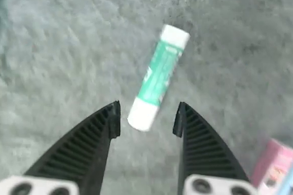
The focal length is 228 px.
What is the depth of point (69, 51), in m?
0.19
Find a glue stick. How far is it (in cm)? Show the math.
Location: (158, 76)
Edges: (135, 128), (178, 28)
Size in the image = sqrt((178 - 135)^2 + (128 - 28)^2) = 109 px
Actual size: about 9.2 cm
Depth = focal length * actual size / size in the image = 228 * 9.2 / 109 = 19.2 cm
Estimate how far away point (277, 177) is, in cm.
20.0
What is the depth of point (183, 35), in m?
0.18
